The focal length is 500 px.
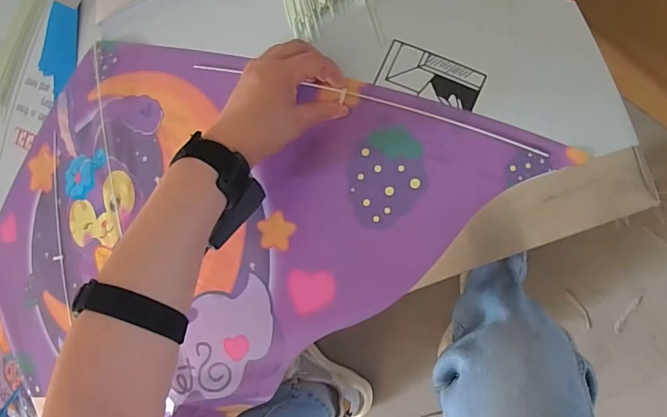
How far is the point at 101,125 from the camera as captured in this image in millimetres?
531

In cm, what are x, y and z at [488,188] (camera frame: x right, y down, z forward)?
(13.2, -2.0, 41.6)

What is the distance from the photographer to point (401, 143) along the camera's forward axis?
0.44 meters

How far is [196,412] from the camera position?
1.685 feet

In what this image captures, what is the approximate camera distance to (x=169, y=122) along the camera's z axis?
1.655 feet

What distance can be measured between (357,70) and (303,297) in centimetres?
21.6

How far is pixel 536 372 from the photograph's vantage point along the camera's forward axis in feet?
1.09

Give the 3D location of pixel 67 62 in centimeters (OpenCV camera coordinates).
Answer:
(-34.2, -20.5, 55.6)

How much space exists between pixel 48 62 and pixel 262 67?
373 mm

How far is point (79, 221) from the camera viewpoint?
53.6 centimetres

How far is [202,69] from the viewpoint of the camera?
49.7cm

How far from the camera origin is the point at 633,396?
2.426 ft

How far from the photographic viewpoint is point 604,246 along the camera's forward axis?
775mm

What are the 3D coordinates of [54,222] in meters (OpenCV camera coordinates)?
(-0.347, -0.001, 0.550)
